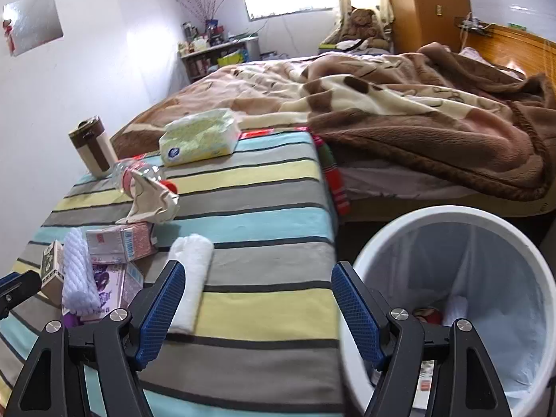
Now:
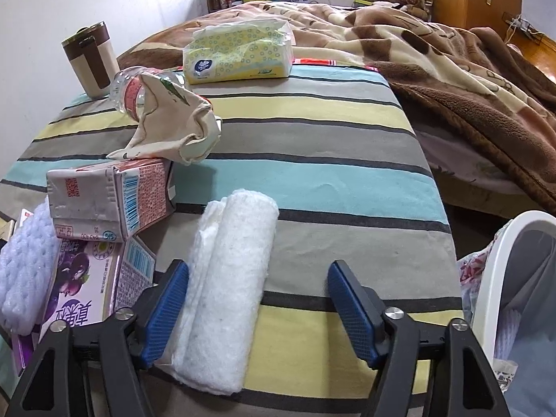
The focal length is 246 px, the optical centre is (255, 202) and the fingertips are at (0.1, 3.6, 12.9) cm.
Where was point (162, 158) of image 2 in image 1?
[146, 221]
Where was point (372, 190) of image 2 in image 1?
[270, 224]
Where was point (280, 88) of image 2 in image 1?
[226, 163]
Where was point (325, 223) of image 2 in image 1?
[237, 247]
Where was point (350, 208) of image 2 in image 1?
[253, 237]
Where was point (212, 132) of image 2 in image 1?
[171, 205]
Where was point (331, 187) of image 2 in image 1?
[244, 227]
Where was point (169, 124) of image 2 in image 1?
[150, 201]
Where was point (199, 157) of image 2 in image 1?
[168, 219]
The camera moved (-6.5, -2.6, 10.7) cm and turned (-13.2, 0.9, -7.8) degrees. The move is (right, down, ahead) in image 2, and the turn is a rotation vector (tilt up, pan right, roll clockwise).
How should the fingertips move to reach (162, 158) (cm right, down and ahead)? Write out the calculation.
In image 1: (146, 221)
Lens distortion: too large to triangulate
Depth ≈ 13.8 cm
Right of the camera ≈ -5.6 cm
Down from the camera ≈ -2.7 cm
From the fingertips = (right, down, depth) − fingertips = (-5.6, -2.7, 13.8) − (0.1, 3.6, 12.9) = (-5.7, -6.3, 0.9) cm
Between the fingers? no
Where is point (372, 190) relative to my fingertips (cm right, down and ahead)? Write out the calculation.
In image 1: (270, 224)
Lens distortion: too large to triangulate
Depth ≈ 14.9 cm
Right of the camera ≈ 7.7 cm
Down from the camera ≈ -0.8 cm
From the fingertips = (right, down, depth) − fingertips = (7.7, -0.8, 14.9) − (0.1, 3.6, 12.9) = (7.6, -4.4, 2.0) cm
Between the fingers? no
